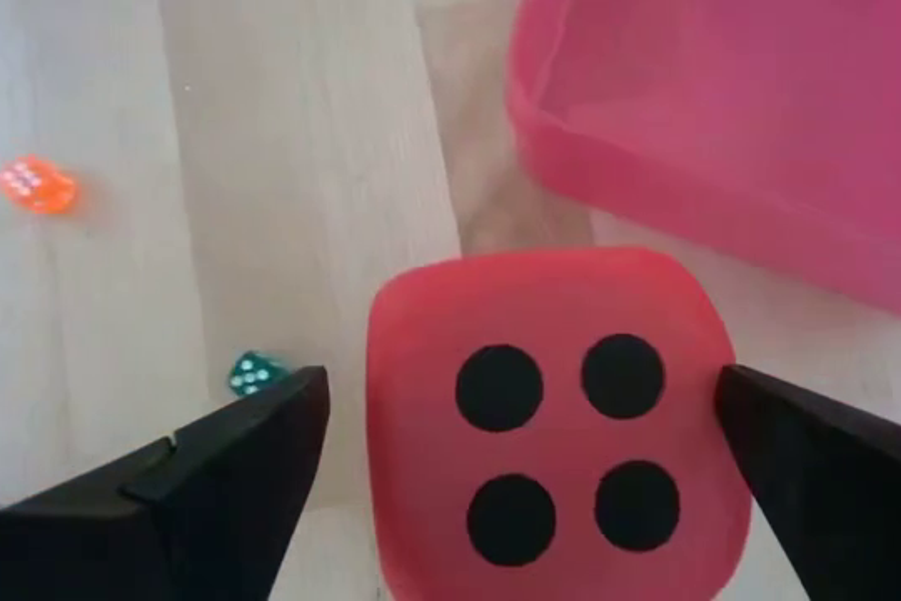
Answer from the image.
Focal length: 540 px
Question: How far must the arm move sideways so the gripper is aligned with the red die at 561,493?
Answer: right by 5 mm

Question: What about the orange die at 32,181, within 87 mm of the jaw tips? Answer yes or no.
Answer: no

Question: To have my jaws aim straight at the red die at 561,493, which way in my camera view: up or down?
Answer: down

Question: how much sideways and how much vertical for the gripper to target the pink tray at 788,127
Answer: right by 101 mm, then up by 45 mm

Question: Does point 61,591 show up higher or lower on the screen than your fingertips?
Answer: lower

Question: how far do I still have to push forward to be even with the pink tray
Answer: 109 mm

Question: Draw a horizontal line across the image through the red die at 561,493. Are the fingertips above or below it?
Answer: above

